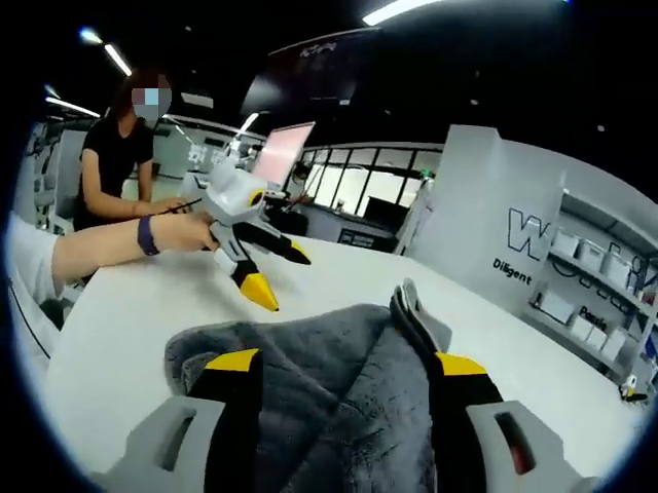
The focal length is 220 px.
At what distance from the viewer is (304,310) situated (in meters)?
0.311

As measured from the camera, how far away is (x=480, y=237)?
7.043 ft

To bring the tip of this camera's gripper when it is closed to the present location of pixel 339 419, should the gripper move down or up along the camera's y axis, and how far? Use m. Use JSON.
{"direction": "down", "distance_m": 0.043}

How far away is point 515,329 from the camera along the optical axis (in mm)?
527

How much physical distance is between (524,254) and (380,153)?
11.190ft

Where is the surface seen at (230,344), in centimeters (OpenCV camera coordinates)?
(-9.8, 7.8, 16.4)

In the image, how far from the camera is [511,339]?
429mm

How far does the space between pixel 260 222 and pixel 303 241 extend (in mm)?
406

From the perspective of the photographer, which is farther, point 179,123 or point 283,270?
point 179,123

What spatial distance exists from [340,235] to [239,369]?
225.2 cm

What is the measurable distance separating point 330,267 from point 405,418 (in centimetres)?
45.1

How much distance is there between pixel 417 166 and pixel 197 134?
528.2 centimetres

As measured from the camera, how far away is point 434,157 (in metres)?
3.218

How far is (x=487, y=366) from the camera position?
284 mm

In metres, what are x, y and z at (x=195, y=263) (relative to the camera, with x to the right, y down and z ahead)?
(-0.250, 0.012, 0.315)

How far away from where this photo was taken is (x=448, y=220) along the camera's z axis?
2.398m

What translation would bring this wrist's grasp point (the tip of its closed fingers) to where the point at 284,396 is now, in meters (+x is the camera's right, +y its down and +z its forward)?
(-0.053, 0.047, 0.003)

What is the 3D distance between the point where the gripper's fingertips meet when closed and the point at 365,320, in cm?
18.4

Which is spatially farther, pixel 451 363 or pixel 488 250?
pixel 488 250

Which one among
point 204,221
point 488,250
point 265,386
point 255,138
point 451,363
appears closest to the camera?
point 451,363

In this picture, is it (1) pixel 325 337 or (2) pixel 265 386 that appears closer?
(2) pixel 265 386

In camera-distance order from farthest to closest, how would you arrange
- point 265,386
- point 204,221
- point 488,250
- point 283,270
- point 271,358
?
1. point 488,250
2. point 283,270
3. point 204,221
4. point 271,358
5. point 265,386

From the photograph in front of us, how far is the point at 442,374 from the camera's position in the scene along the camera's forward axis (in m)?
0.081

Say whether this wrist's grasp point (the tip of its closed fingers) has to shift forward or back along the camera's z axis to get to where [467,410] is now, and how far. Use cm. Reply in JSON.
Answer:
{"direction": "back", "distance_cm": 7.2}

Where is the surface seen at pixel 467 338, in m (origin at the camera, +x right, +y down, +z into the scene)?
(0.263, 0.171, 0.377)

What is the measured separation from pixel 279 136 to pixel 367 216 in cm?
349.0

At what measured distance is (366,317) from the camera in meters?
0.316
